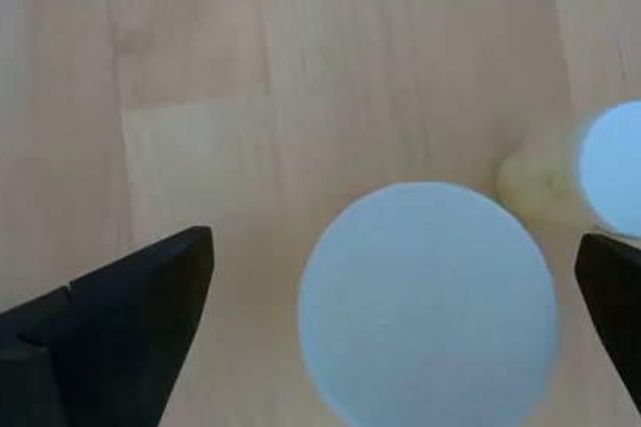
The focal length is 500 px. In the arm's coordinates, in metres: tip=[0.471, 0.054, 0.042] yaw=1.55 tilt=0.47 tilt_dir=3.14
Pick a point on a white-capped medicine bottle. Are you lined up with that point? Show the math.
White-capped medicine bottle: pixel (427, 310)
Going straight down, the gripper lands at: (396, 254)
Error right in the picture ≈ 0.003 m
Error up in the picture ≈ -0.007 m
Picture right, in the arm's axes = (cos(yaw), sin(yaw)) = (cos(1.55), sin(1.55)) = (0.021, 1.000)
Picture up, in the arm's axes = (-sin(yaw), cos(yaw)) = (-1.000, 0.021)
Move = error right · picture right + error up · picture up = 0.003 · (0.021, 1.000) + (-0.007) · (-1.000, 0.021) = (0.007, 0.003) m
Goal = tip + move = (0.471, 0.054) + (0.007, 0.003) = (0.478, 0.057) m
Distance to move = √(0.007² + 0.003²) = 0.008 m
Lined up (within 0.02 m)? 0.008 < 0.02, so yes
